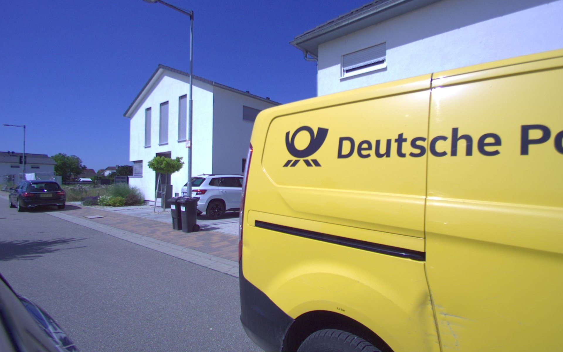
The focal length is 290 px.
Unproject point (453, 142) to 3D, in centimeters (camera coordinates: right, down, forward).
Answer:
(78, -14, 129)

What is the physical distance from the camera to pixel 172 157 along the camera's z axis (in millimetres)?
15457

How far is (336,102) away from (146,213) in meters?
12.3

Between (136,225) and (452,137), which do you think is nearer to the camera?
(452,137)

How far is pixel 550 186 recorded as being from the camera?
1.02 m

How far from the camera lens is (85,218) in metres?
11.4

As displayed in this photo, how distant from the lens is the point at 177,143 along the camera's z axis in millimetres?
15145

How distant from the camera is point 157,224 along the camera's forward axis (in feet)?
31.1

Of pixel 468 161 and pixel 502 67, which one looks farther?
pixel 502 67

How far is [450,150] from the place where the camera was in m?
1.15

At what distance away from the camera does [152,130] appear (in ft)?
56.1

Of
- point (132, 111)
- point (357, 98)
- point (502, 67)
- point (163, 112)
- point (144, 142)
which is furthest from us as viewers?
point (132, 111)

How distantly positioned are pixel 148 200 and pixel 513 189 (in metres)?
18.2

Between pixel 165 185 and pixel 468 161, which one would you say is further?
pixel 165 185

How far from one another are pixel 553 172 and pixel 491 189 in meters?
0.23

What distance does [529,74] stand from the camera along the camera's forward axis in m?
1.13

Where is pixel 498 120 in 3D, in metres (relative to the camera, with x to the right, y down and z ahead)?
(0.84, -0.20, 1.12)

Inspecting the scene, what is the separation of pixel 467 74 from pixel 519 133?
0.31 metres

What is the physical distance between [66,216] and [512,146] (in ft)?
48.0

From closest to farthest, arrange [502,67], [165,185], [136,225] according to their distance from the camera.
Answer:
[502,67] < [136,225] < [165,185]

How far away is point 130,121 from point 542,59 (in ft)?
69.1

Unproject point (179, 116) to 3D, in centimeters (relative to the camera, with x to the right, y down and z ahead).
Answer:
(-510, -295, 1521)

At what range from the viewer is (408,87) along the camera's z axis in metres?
1.31
